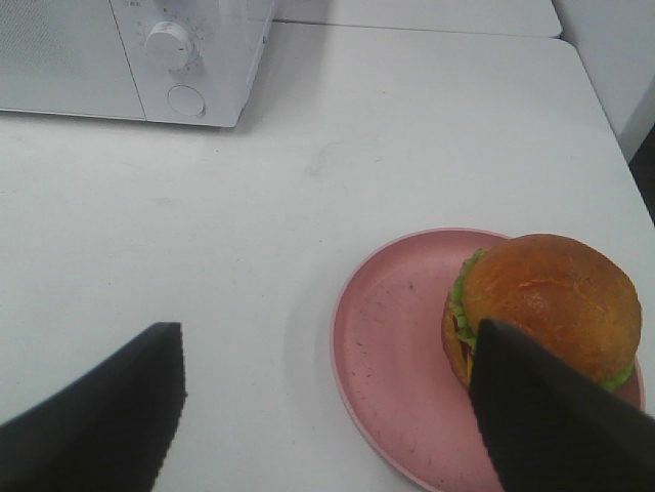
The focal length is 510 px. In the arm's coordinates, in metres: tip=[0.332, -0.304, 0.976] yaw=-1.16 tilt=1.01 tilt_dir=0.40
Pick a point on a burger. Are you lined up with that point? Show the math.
Burger: pixel (543, 302)
Where the gripper would land, going straight down: below the picture
Offset right in the picture ≈ 0.135 m
Offset up in the picture ≈ 0.098 m
Picture right, in the arm's axes = (cos(yaw), sin(yaw)) = (cos(-1.16), sin(-1.16)) = (0.399, -0.917)
Picture up, in the arm's axes = (-sin(yaw), cos(yaw)) = (0.917, 0.399)
Move = offset right × picture right + offset up × picture up = 0.135 × (0.399, -0.917) + 0.098 × (0.917, 0.399) = (0.144, -0.085) m
Target = tip + move = (0.332, -0.304) + (0.144, -0.085) = (0.476, -0.389) m
Length of the move = √(0.144² + (-0.085)²) = 0.167 m
Lined up (within 0.02 m)? 0.167 ≥ 0.02, so no
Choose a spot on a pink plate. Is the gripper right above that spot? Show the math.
Pink plate: pixel (393, 349)
Where the gripper would land, going straight down: below the picture
Offset right in the picture ≈ 0.061 m
Offset up in the picture ≈ 0.110 m
Picture right, in the arm's axes = (cos(yaw), sin(yaw)) = (cos(-1.16), sin(-1.16)) = (0.399, -0.917)
Picture up, in the arm's axes = (-sin(yaw), cos(yaw)) = (0.917, 0.399)
Move = offset right × picture right + offset up × picture up = 0.061 × (0.399, -0.917) + 0.110 × (0.917, 0.399) = (0.125, -0.012) m
Target = tip + move = (0.332, -0.304) + (0.125, -0.012) = (0.457, -0.316) m
Length of the move = √(0.125² + (-0.012)²) = 0.126 m
Lined up (within 0.02 m)? 0.126 ≥ 0.02, so no
